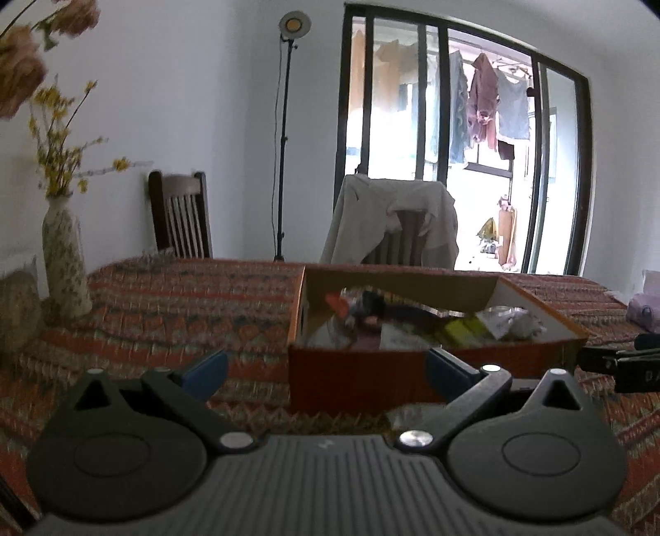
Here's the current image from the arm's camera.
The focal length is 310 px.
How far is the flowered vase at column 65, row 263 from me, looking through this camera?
33.1 cm
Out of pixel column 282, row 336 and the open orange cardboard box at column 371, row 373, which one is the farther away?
Pixel column 282, row 336
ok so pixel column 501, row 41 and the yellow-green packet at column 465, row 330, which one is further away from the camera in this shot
Pixel column 501, row 41
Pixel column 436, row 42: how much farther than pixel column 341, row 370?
148.7 cm
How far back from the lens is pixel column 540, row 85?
174.0 cm
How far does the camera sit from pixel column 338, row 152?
190.7 cm
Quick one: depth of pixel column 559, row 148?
216.5 cm
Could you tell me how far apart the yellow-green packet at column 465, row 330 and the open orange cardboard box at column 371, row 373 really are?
13.9 cm
